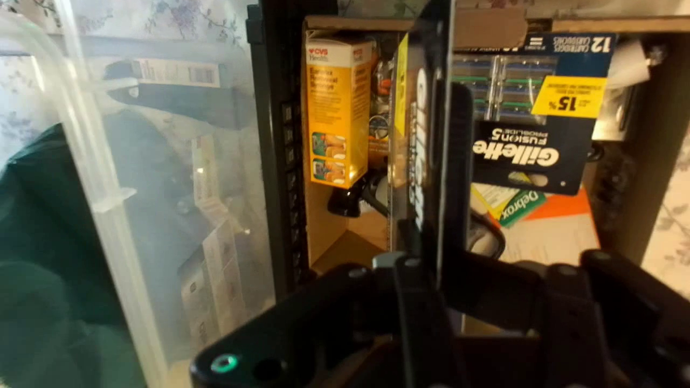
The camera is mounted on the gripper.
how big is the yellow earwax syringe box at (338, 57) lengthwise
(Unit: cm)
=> 13.3 centimeters.
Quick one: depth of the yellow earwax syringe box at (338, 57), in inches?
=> 12.8 inches.
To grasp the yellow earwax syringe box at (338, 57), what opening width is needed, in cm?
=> 5.6 centimeters.
